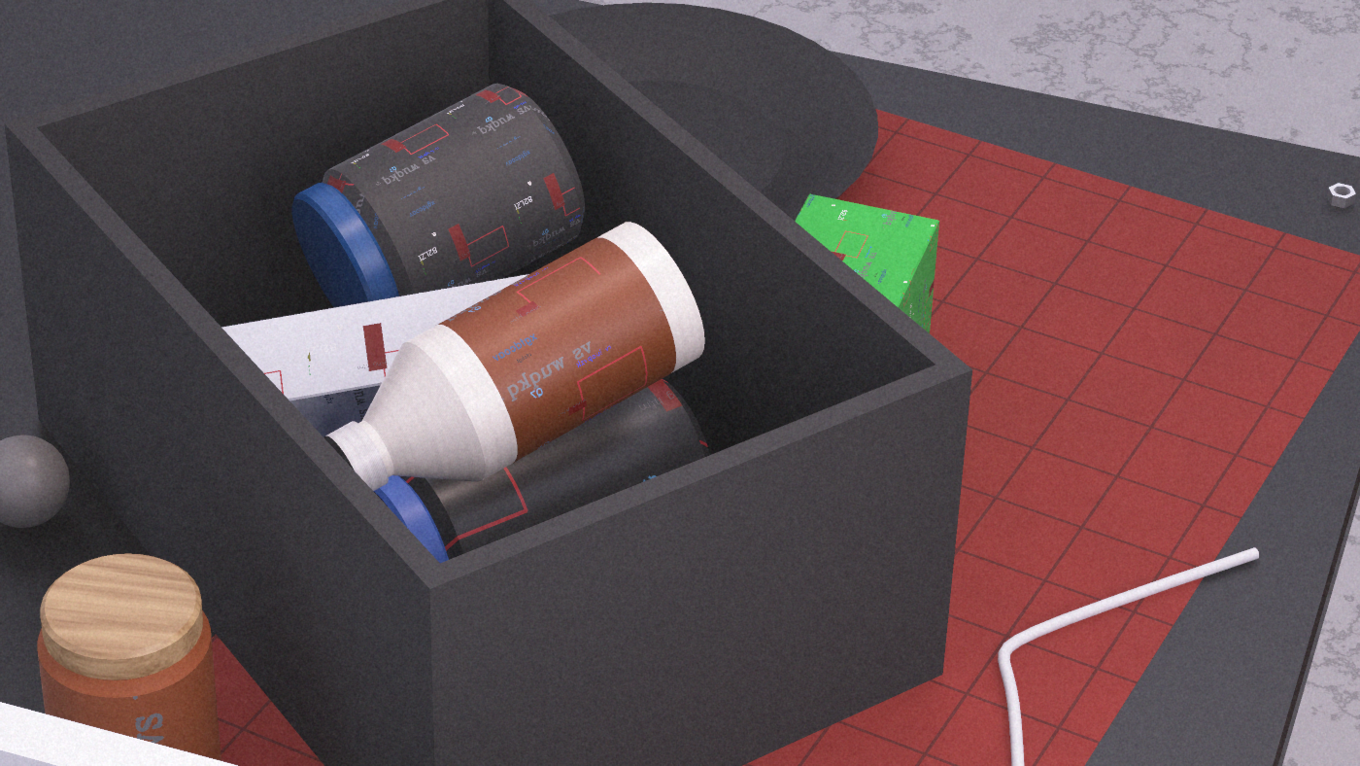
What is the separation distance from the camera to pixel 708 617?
136.5 centimetres

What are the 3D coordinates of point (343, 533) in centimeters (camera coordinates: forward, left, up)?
(131.7, 13.3, -5.9)

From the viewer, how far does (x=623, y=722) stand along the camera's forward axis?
4.492 ft

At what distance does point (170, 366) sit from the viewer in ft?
4.676

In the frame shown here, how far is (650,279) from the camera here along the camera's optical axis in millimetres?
1411

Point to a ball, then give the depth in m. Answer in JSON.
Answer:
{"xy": [31, 481], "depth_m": 1.519}

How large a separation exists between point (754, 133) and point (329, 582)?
55.1 cm

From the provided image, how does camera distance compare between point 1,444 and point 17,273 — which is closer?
point 1,444

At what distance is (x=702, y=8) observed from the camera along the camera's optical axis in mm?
1886

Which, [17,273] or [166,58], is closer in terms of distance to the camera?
[17,273]

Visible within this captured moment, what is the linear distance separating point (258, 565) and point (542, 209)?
8.82 inches

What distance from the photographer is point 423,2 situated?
5.252 ft

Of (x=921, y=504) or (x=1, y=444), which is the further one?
(x=1, y=444)

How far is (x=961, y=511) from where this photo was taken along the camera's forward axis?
1572 millimetres

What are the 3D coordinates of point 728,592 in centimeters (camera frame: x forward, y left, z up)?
(136.3, -2.0, -8.6)

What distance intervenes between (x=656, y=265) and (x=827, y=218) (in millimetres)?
236

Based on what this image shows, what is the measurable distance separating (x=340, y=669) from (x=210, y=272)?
307 millimetres

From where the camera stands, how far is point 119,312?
1459 mm

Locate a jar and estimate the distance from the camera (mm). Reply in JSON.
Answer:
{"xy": [443, 202], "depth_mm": 1502}
